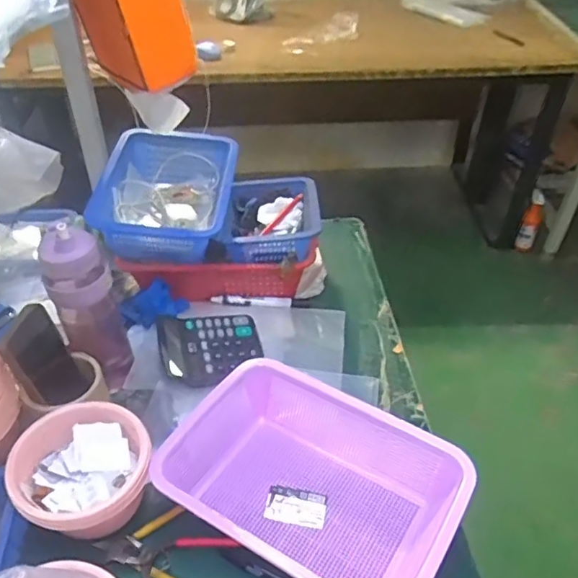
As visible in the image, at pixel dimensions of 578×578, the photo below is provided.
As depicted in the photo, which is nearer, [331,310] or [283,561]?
[283,561]

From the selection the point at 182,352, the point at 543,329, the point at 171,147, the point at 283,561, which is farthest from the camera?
the point at 543,329

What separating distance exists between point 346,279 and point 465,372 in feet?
3.72

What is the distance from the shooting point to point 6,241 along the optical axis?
3.289 feet

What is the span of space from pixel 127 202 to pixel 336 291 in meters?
0.39

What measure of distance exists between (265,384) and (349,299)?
1.072 ft

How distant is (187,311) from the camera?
91.3 cm

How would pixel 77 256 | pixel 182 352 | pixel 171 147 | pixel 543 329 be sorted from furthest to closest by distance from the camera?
pixel 543 329, pixel 171 147, pixel 182 352, pixel 77 256

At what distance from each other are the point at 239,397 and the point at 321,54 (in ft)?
5.75

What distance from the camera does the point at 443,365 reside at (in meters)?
2.05

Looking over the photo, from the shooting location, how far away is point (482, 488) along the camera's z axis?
1.71m

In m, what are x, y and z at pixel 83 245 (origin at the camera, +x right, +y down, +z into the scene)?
(-0.242, -0.050, 0.669)

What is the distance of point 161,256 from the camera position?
0.88 meters

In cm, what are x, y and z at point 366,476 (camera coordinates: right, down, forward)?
(9.5, 23.2, 69.2)

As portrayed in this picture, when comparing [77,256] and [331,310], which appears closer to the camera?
[77,256]

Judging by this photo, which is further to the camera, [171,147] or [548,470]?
[548,470]

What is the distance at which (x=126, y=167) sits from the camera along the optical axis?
1042 mm

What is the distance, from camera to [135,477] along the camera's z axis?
0.62 meters

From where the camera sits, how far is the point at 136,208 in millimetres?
968

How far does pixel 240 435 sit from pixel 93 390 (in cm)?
19.5

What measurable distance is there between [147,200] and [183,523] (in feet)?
1.82

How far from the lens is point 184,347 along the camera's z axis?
32.43 inches

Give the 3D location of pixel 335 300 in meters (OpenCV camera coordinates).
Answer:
(0.078, 0.023, 0.997)
